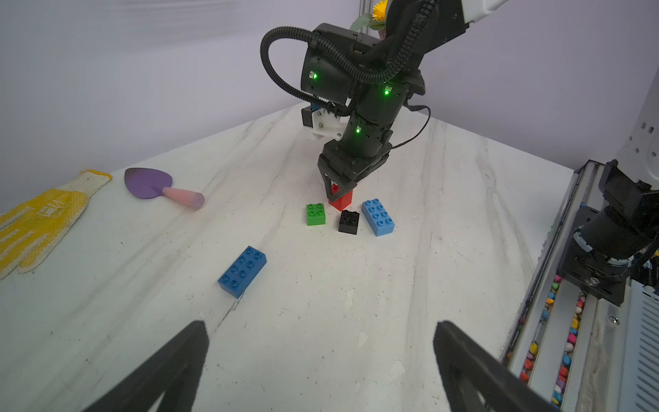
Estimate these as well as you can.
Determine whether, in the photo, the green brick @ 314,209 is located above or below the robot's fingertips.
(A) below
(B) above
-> B
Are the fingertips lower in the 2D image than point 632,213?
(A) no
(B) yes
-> B
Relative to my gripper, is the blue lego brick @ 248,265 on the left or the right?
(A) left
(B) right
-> A
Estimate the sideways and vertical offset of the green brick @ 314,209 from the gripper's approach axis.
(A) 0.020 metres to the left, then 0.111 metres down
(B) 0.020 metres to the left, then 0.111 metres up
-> A
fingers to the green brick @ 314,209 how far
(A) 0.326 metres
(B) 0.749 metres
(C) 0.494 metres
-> A
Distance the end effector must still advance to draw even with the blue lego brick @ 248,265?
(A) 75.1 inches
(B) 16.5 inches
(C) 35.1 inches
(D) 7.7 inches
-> D
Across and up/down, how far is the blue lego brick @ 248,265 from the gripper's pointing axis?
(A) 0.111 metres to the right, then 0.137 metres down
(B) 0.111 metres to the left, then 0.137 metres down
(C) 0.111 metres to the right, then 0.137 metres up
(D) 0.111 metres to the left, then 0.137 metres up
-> B
